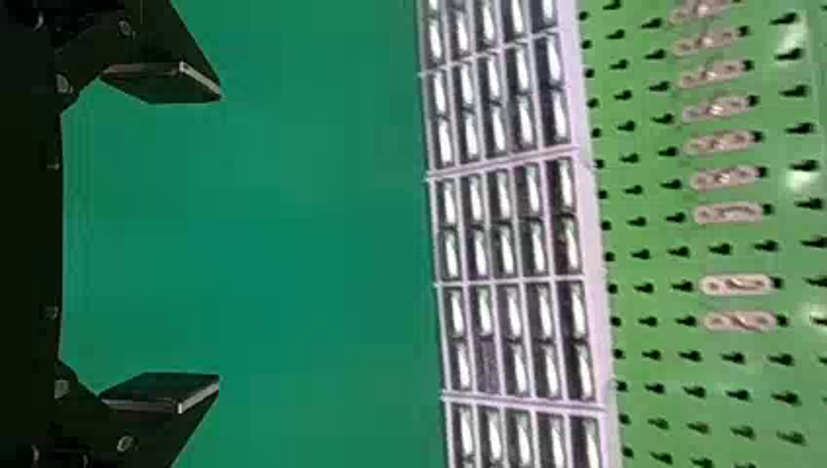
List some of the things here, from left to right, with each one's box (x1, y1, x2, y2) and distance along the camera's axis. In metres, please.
1. shiny metal part: [437, 119, 454, 166]; 0.641 m
2. shiny metal part: [439, 181, 458, 226]; 0.635 m
3. shiny metal part: [443, 230, 460, 279]; 0.623 m
4. shiny metal part: [447, 291, 466, 337]; 0.623 m
5. shiny metal part: [468, 176, 484, 222]; 0.612 m
6. shiny metal part: [476, 289, 493, 337]; 0.601 m
7. shiny metal part: [497, 226, 515, 275]; 0.581 m
8. shiny metal part: [503, 287, 523, 339]; 0.577 m
9. shiny metal part: [575, 343, 595, 400]; 0.528 m
10. green pegboard: [579, 0, 827, 468]; 0.592 m

